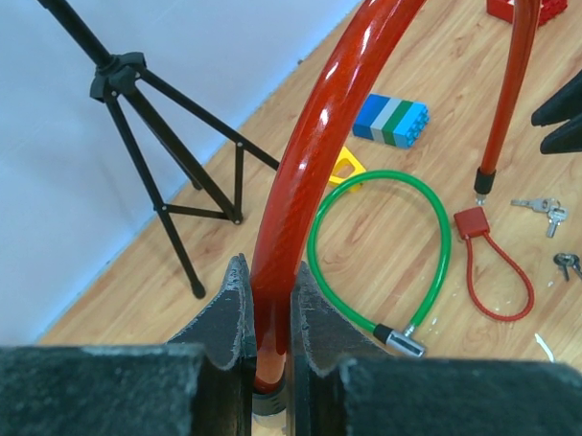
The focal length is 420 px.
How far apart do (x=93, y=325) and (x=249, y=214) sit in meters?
0.308

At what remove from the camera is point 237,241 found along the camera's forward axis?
0.636 m

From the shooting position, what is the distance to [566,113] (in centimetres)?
30.2

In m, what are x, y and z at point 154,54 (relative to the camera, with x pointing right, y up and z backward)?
(-0.215, 0.258, -0.645)

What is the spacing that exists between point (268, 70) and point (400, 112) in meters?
0.312

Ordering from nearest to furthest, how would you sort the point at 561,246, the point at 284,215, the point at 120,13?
the point at 284,215
the point at 561,246
the point at 120,13

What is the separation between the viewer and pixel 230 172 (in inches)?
28.81

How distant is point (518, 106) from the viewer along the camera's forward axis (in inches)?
22.85

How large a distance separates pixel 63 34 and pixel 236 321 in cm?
61.0

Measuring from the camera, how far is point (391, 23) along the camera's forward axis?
9.2cm

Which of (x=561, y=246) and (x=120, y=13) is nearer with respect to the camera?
(x=561, y=246)

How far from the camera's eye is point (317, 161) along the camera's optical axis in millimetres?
95

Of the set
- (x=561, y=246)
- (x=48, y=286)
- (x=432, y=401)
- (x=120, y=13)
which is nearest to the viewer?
(x=432, y=401)

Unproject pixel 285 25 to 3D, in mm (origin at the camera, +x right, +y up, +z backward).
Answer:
(-11, 369, -791)

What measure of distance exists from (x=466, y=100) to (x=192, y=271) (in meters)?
0.474

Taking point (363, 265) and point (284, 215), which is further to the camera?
point (363, 265)

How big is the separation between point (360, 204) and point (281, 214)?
50.1 centimetres

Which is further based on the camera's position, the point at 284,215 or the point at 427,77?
the point at 427,77

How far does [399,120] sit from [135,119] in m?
0.412

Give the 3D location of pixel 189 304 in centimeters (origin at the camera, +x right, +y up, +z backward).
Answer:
(-15.0, -12.7, -60.6)

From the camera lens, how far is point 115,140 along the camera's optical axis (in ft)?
2.157

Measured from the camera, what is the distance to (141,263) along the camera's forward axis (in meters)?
0.690

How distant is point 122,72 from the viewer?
40.0 centimetres
